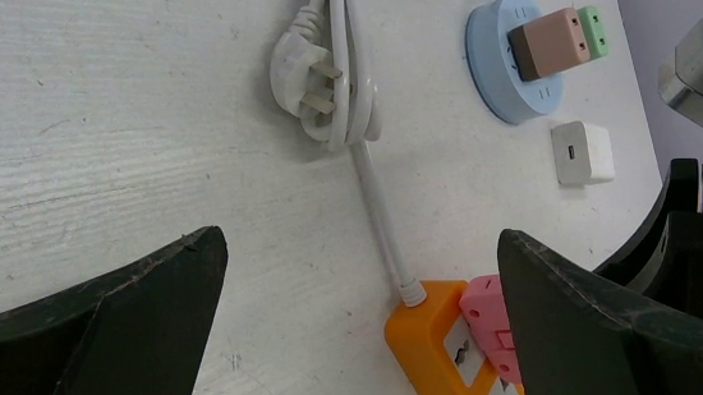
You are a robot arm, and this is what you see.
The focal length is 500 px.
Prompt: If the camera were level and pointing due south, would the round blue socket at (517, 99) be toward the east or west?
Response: west

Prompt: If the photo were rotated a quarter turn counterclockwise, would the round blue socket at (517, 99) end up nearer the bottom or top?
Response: top

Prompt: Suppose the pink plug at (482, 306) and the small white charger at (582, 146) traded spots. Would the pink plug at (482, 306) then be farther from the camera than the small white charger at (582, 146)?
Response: yes

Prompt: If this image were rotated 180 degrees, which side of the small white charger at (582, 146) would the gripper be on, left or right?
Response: right

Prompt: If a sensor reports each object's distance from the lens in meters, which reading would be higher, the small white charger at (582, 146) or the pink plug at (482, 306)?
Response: the small white charger

